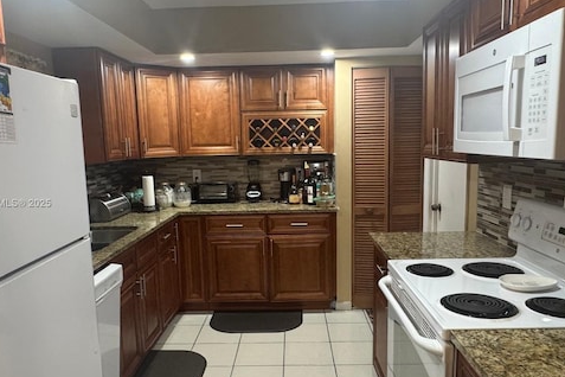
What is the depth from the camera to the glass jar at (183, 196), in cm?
380.9
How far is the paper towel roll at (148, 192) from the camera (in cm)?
354.7
